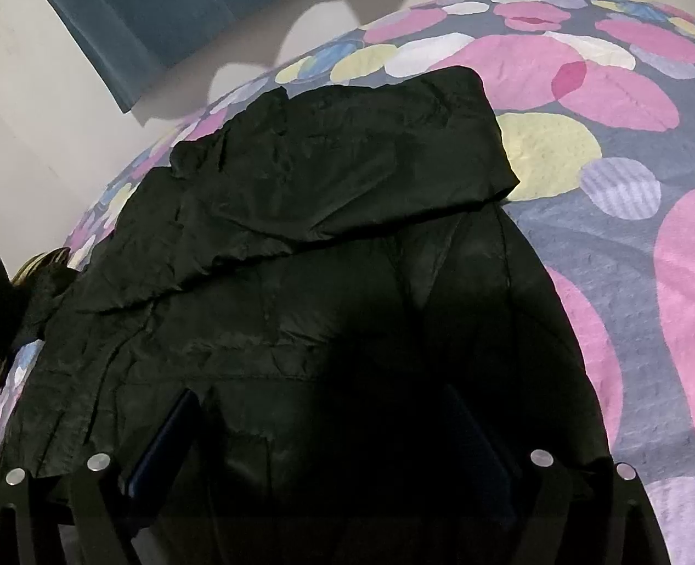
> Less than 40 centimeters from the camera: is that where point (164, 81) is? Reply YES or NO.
NO.
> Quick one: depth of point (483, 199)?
Maybe 13.6 centimeters.
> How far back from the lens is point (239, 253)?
Around 17.5 centimeters.
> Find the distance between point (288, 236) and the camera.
Close to 16.1 centimeters.
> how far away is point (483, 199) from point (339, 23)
They're about 73.6 centimeters apart.
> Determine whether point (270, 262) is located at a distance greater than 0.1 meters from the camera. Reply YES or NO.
YES.
